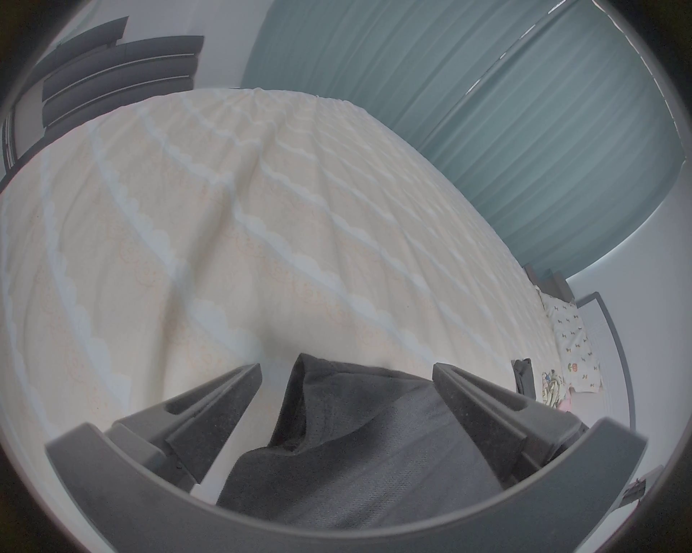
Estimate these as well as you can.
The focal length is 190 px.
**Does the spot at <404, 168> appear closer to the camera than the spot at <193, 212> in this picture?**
No

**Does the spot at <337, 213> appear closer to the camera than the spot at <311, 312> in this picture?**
No

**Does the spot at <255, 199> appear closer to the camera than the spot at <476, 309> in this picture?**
Yes

